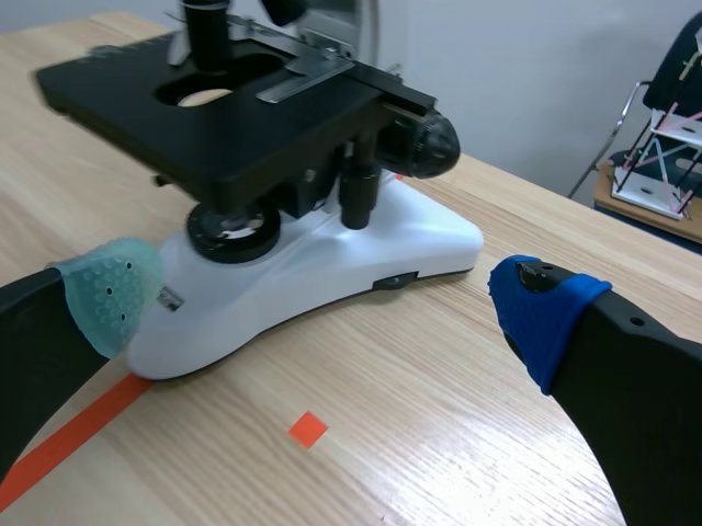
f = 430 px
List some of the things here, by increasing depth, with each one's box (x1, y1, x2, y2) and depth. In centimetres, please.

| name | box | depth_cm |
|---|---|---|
| black and white microscope | [36, 0, 483, 379] | 19.4 |
| red tape strip | [0, 375, 152, 513] | 26.6 |
| red tape square | [290, 412, 328, 449] | 28.9 |
| dark chair | [568, 12, 702, 198] | 96.2 |

